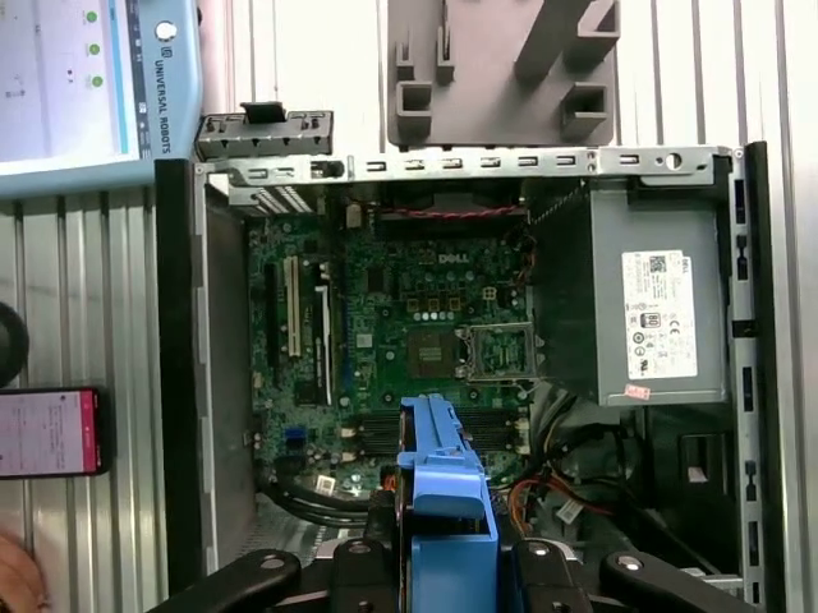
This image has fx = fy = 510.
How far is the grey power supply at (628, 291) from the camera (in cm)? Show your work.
Physical size ≈ 13.5 cm
Edges: (628, 181), (630, 403)
Apparent size = sqrt((630 - 628)^2 + (403 - 181)^2) = 222 px
Distance = focal length * physical size / apparent size = 510 * 13.5 / 222 = 31.0 cm
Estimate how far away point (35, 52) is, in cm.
43.4
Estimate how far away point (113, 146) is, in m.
0.431
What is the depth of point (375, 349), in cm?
44.6
